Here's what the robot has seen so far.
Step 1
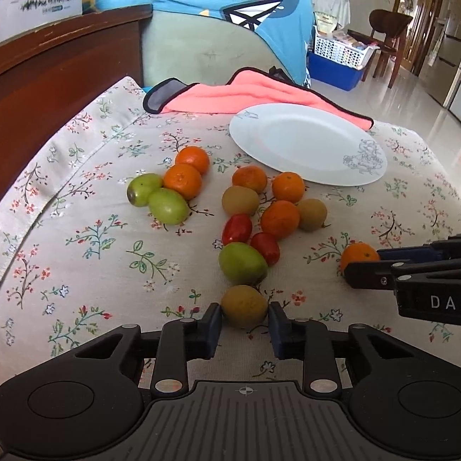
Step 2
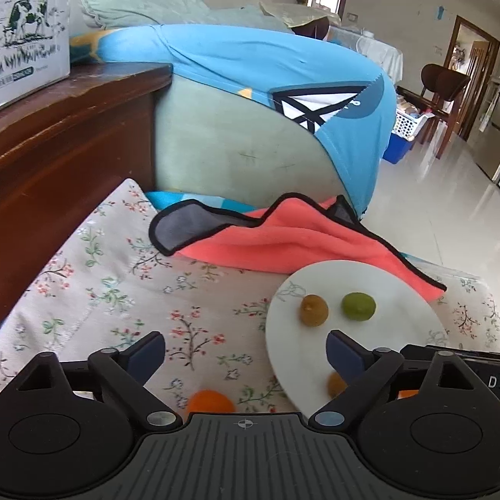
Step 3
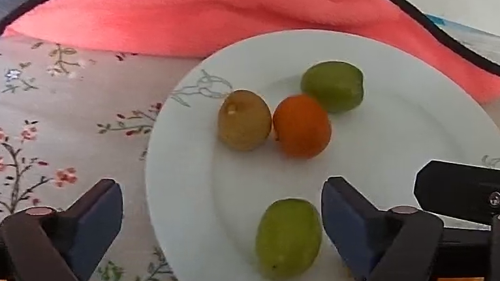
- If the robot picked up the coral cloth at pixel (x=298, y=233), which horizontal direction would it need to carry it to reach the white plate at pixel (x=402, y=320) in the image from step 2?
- Right.
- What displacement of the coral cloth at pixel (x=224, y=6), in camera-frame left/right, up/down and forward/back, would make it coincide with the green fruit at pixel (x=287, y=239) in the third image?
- 2.6 cm to the right / 10.7 cm down / 10.3 cm back.
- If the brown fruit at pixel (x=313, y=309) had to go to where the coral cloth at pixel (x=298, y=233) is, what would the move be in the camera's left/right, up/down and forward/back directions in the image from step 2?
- 0.3 cm to the left / 7.5 cm up / 6.0 cm forward.
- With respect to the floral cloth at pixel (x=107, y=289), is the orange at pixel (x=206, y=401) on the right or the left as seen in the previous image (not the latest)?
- Right.
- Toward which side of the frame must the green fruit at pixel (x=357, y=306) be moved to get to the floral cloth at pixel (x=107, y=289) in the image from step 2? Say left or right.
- Left.
